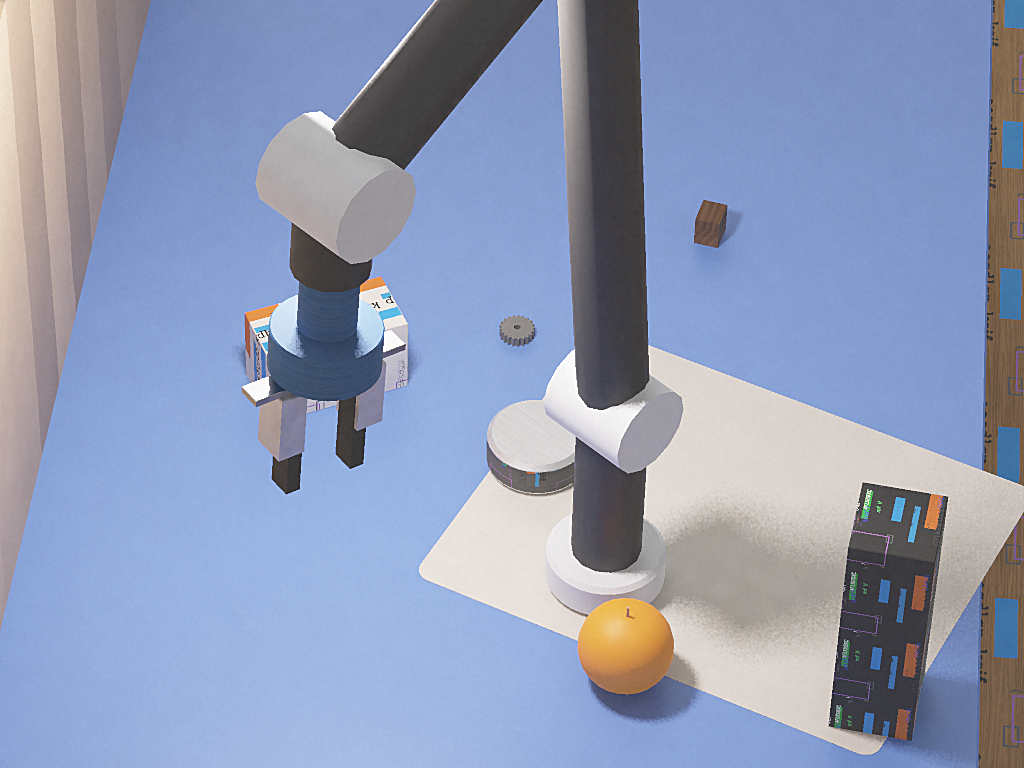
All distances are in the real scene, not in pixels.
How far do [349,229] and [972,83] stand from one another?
1.206m

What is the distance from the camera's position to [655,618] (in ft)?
11.136

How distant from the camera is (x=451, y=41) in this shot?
2918mm

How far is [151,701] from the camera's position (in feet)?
11.185

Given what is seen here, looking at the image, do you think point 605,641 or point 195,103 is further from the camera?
point 195,103

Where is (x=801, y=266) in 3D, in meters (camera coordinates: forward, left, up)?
(3.786, -0.258, 0.105)

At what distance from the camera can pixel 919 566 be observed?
325.3 centimetres

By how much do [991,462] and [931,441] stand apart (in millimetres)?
1073

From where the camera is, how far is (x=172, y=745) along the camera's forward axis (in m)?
3.377

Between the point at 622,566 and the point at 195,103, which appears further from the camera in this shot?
the point at 195,103

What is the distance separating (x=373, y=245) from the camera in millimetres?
2936

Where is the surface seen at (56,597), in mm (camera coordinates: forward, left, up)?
(3487, 374, -175)

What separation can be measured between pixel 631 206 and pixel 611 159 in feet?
0.197

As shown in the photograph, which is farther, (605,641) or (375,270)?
(375,270)

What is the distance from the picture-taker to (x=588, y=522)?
3.437m

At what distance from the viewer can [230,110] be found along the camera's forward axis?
3.920m

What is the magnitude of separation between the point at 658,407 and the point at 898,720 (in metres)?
0.317
